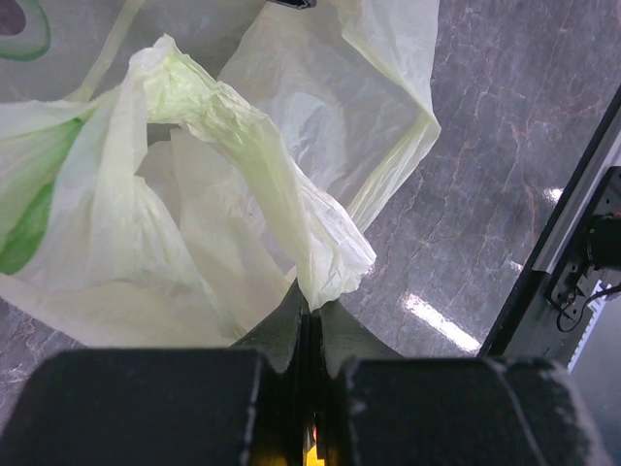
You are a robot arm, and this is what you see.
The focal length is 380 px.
Has pixel (378,326) got more than 22 centimetres of space between it and the camera? (Y/N)
Y
Say the depth of pixel (403,331). No need to be exact.
38 centimetres
Which is farther out, pixel (164,20) or pixel (506,183)?
Pixel (506,183)
What distance separates pixel (459,154) from the camera? No need to be exact.
38 centimetres
What's the depth of pixel (524,22) in this frame? No need to be exact.
40 centimetres
How much is the distance from pixel (475,110) to pixel (403,331)? No need to be exact.
24 centimetres
Give me the depth of pixel (475,110). No need to be exact.
39 centimetres
Q: distance between pixel (524,22) and pixel (459,154)? No need to be exact.
17 centimetres
